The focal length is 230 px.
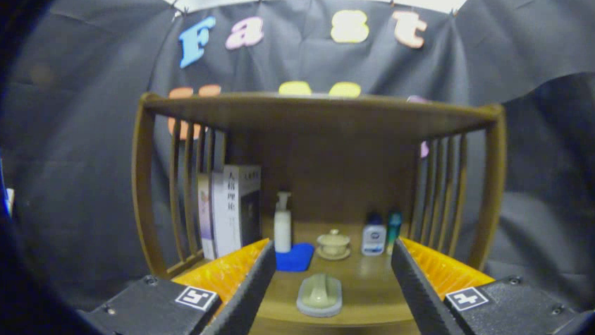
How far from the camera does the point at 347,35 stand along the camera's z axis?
0.938 m

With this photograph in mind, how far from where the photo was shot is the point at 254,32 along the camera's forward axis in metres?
0.991

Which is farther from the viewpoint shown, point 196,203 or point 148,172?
point 196,203

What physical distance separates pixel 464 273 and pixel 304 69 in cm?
106.0

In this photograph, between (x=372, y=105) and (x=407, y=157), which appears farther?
(x=407, y=157)

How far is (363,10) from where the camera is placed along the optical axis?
3.062 feet

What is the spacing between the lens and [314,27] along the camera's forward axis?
0.964 metres

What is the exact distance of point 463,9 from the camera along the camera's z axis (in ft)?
2.065

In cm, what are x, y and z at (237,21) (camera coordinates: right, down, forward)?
(-39.6, -93.8, 100.9)

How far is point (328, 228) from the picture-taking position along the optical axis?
1.933 ft

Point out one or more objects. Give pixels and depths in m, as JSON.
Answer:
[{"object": "desk", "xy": [367, 277], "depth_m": 0.431}]

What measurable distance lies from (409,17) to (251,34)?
2.929 ft

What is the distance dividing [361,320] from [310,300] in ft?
0.304

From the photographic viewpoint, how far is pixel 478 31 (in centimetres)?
57.7

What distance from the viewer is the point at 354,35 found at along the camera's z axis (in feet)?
3.059

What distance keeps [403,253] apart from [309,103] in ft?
0.716

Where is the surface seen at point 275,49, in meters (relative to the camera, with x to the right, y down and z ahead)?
(-0.137, -0.665, 0.981)

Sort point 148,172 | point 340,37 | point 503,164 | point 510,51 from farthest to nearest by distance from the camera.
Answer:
point 340,37 → point 510,51 → point 148,172 → point 503,164
